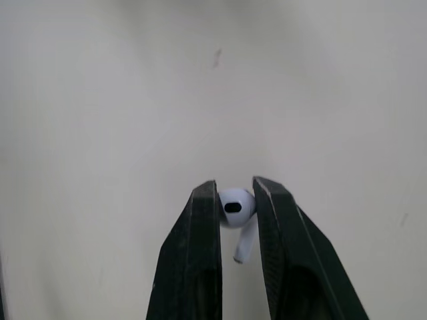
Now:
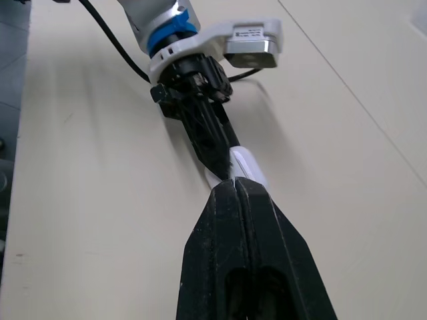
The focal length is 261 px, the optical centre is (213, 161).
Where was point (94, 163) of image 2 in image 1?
[67, 26]
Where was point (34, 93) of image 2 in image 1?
out of view
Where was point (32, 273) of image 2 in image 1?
[18, 157]
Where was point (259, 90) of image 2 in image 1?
out of view
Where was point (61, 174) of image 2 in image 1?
[28, 42]
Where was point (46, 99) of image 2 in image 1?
out of view
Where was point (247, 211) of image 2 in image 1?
on the gripper
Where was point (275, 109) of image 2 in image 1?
out of view
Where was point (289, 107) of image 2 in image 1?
out of view
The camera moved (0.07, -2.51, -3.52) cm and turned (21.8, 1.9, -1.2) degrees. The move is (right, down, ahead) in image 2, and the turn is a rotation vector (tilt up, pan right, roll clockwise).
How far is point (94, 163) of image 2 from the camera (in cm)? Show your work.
Same point in image 1: (67, 26)
Lens distortion: small
Corrected for the turn = (67, 26) rotated by (-21.8, -1.9, 1.2) degrees = (74, 132)
Disparity in y = 132 − 163 = -31 px
Pixels from centre = 132 − 161 = -29 px
Depth = (focal length × move down − pixels from centre × move ahead) / disparity = (261 × (-2.51) − (-29) × (-3.52)) / (-31) = (-655.11 − 102.08) / (-31) = -757.19 / (-31) = 24.4 cm
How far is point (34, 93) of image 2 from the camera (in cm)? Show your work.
Same point in image 1: out of view, so can't triangulate
Depth ≈ 26.8 cm
